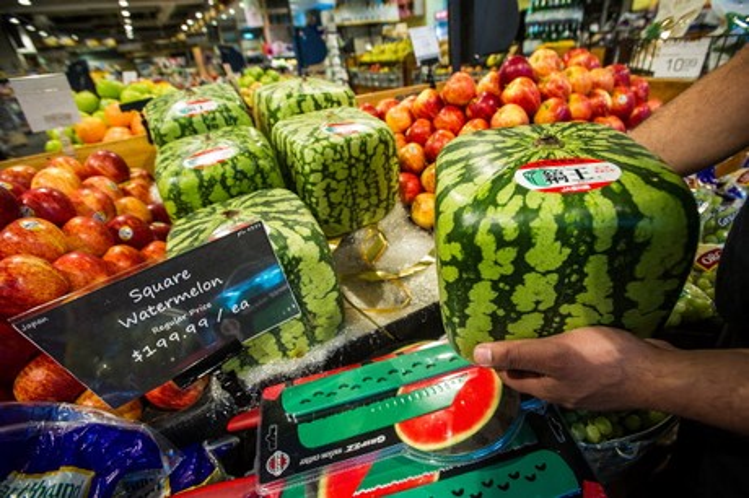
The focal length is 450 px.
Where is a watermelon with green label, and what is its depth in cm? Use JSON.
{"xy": [559, 233], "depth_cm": 31.0}
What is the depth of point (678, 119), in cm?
44.2
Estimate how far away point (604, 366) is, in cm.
31.5
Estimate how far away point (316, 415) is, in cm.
41.8
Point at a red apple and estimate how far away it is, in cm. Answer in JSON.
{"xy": [46, 381], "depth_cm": 43.3}
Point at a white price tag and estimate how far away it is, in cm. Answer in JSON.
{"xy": [46, 101], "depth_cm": 90.8}
